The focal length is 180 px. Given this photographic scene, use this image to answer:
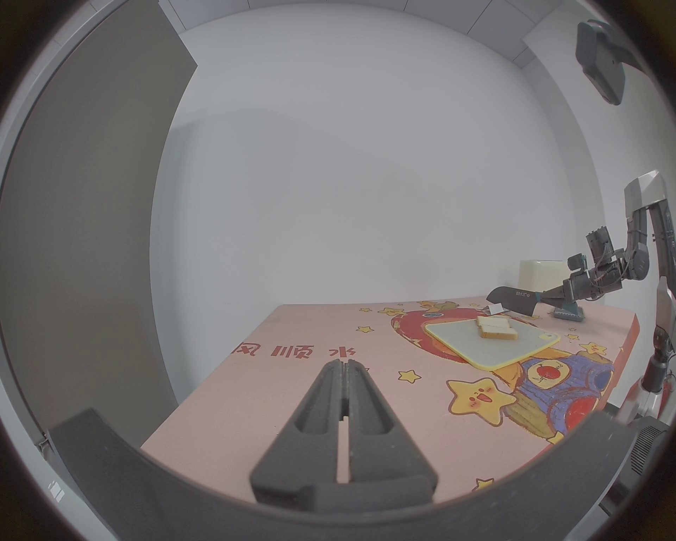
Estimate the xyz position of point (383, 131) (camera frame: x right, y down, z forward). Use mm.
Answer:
(165, -533, 609)

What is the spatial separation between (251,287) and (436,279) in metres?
0.67

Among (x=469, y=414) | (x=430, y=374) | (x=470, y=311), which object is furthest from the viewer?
(x=470, y=311)

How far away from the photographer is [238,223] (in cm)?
57.8

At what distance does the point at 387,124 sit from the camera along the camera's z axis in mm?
609

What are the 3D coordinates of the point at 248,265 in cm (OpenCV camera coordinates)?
(-31.0, -1.4, 58.7)

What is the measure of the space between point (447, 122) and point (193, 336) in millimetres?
1402

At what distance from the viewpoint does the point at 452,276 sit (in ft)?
2.16

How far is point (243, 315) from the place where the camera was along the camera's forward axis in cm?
58.9

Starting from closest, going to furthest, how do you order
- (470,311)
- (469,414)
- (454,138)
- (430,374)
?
1. (469,414)
2. (430,374)
3. (470,311)
4. (454,138)

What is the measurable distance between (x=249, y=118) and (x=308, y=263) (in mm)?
626

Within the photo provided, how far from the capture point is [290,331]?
0.37 meters

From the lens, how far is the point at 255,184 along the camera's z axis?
1.896 feet

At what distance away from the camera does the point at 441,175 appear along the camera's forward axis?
638 millimetres

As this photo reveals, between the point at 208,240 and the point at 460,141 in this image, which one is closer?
the point at 208,240

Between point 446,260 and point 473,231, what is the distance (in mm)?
190

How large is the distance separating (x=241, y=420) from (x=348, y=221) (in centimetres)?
58.7

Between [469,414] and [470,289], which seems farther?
[470,289]

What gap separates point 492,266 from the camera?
676mm

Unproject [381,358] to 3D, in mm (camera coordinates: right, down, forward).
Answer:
(64, 137, 264)

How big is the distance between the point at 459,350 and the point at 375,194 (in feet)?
1.79

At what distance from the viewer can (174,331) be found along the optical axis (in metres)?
0.57
